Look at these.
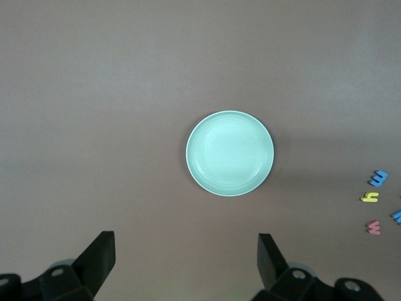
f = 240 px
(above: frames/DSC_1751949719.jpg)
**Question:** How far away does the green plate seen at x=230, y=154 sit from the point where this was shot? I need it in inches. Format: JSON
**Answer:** {"answer_in": 22.6}

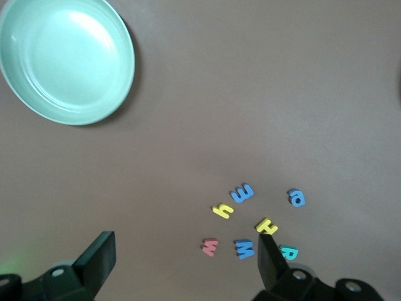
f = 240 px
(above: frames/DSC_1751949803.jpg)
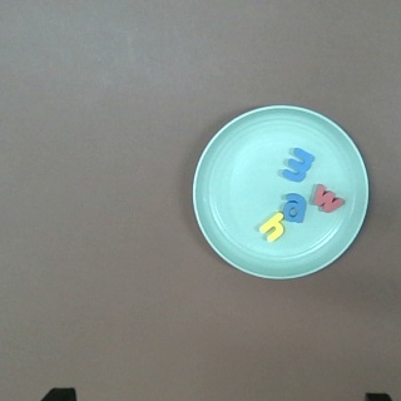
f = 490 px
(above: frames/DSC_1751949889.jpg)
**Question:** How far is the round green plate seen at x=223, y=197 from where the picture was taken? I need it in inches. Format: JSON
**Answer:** {"answer_in": 22.6}

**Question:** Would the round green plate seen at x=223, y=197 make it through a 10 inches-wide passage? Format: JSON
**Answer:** {"answer": true}

